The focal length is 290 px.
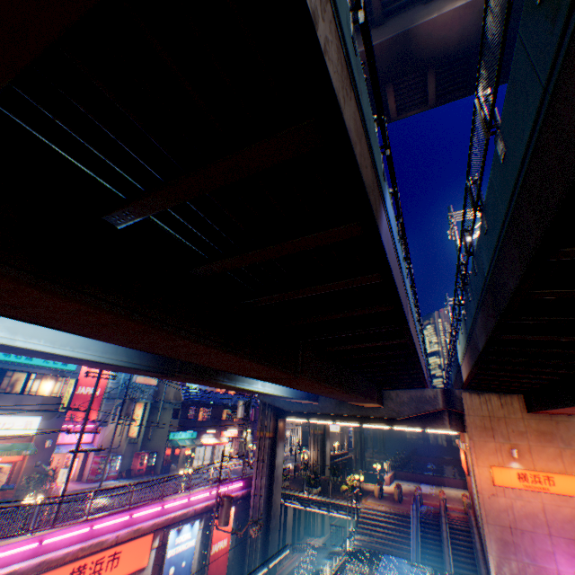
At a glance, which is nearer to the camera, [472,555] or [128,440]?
[472,555]

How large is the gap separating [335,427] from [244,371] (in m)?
67.9

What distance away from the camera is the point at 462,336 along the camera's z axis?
15.5 m

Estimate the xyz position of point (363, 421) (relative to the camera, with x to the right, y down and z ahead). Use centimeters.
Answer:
(639, 1130, 2419)

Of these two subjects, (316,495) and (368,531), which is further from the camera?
(316,495)

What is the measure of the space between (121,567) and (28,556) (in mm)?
5063

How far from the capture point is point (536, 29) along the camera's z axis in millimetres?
3521

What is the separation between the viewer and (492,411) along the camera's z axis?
63.7 ft

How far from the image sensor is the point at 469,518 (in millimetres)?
21047

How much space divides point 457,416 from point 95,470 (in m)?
31.2

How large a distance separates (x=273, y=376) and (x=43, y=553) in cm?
1426

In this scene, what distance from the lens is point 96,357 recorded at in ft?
29.3

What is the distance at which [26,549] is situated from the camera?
12.5 meters

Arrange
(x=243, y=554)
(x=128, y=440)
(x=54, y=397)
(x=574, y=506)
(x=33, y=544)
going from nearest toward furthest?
(x=33, y=544) < (x=574, y=506) < (x=54, y=397) < (x=243, y=554) < (x=128, y=440)

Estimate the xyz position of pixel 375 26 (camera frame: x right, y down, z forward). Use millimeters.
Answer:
(4319, -12738, 14031)

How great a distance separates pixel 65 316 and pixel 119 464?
3148 centimetres

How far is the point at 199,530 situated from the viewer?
2064cm

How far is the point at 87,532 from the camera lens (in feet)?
48.0

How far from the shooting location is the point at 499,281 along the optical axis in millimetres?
6797

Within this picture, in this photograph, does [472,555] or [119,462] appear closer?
[472,555]

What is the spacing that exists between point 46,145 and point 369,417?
26.1 meters

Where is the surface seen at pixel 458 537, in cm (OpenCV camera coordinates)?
(1232, 1800, 2069)

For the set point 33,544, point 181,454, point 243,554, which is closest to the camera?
point 33,544
